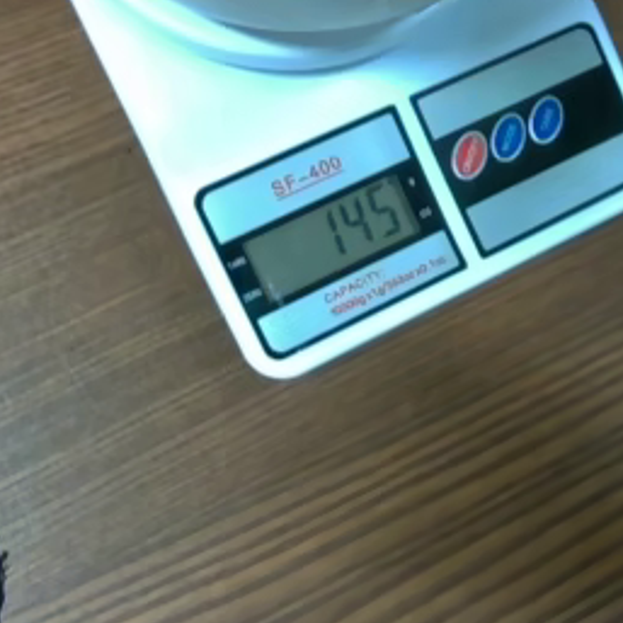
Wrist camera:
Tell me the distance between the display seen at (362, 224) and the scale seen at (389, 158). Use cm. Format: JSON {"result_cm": 2}
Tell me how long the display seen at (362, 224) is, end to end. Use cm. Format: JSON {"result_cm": 5}
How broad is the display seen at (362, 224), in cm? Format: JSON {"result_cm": 2}
